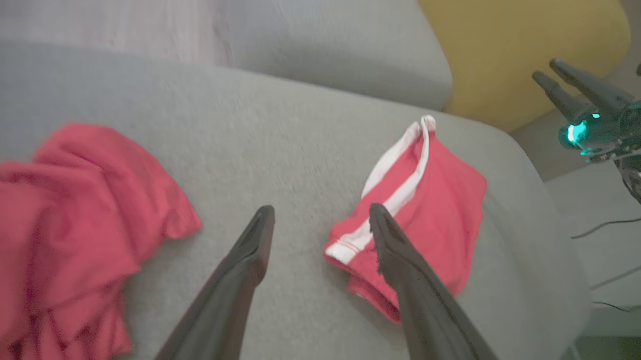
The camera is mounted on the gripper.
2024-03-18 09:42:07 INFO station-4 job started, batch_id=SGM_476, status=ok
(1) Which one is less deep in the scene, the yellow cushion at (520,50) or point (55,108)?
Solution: point (55,108)
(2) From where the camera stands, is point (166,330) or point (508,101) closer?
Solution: point (166,330)
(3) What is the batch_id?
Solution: SGM_476
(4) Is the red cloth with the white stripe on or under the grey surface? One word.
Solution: On
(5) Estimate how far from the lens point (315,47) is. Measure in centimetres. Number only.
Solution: 49.0
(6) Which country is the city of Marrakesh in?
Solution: Morocco
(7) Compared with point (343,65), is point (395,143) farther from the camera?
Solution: no
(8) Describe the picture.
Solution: Two dark gripper fingers point toward a red cloth with a white stripe on a grey surface, with more red fabric at the left, a yellow padded shape behind, and part of another robot gripper at the right.
